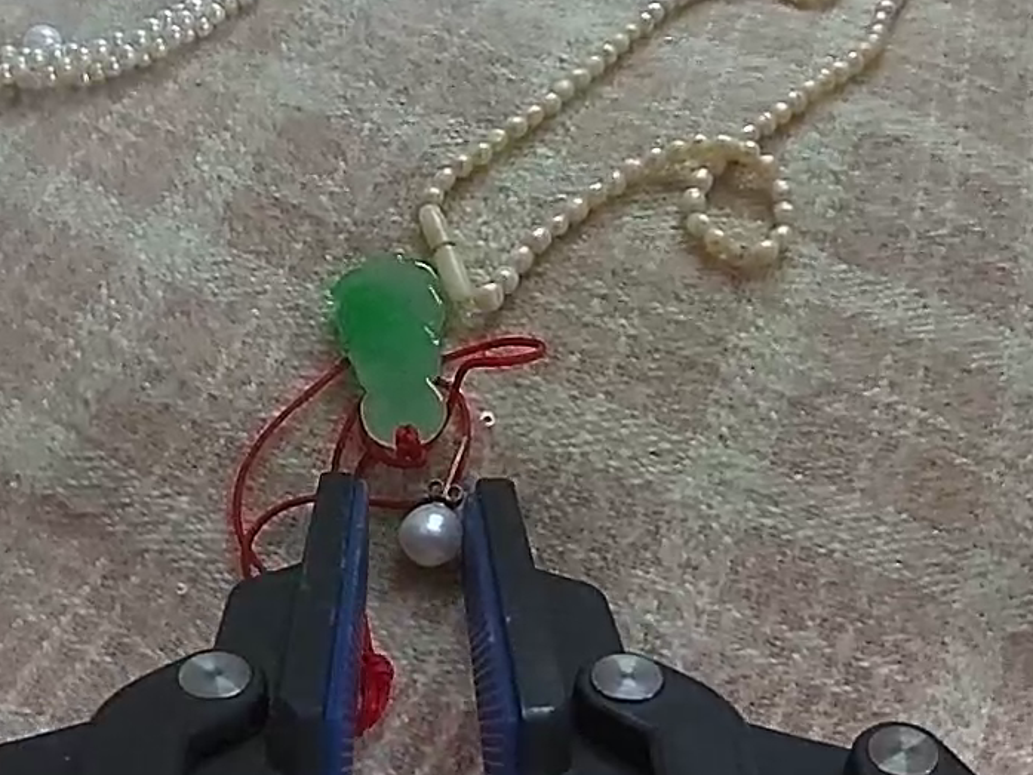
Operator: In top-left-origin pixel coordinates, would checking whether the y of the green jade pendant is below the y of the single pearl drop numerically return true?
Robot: yes
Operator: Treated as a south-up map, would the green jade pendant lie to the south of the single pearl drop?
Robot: yes
